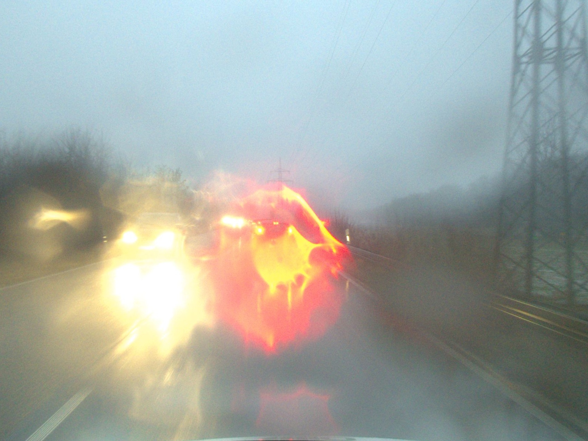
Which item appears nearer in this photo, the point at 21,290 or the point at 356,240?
the point at 21,290

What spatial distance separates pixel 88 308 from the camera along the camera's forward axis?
9.79 m

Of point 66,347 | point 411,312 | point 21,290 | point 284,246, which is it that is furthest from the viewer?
point 284,246

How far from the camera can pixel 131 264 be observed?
2233cm

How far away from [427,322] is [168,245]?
15.0m

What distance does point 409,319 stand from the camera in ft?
30.9

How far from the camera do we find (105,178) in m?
38.1

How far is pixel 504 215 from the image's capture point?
9440 mm

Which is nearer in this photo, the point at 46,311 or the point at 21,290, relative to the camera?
the point at 46,311

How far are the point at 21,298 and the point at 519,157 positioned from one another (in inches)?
812

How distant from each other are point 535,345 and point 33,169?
26253 millimetres

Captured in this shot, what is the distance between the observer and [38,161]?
93.2ft

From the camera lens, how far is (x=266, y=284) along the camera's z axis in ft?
70.7

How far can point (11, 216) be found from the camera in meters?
24.3

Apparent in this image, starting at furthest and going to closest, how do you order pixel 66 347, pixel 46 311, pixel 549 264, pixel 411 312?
pixel 411 312 → pixel 46 311 → pixel 549 264 → pixel 66 347

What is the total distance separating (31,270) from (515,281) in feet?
42.1

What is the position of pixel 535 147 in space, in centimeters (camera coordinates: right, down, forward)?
(950, -274, 2364)

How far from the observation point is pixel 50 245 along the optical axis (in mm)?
28005

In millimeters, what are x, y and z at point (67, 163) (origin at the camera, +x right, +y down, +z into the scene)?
(-14404, -3468, 37324)

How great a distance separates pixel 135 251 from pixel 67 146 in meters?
18.8

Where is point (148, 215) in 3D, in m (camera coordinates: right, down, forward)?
(-5.61, -0.17, 22.73)

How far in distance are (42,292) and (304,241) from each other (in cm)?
1145

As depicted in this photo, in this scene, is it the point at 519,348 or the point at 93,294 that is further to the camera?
the point at 93,294
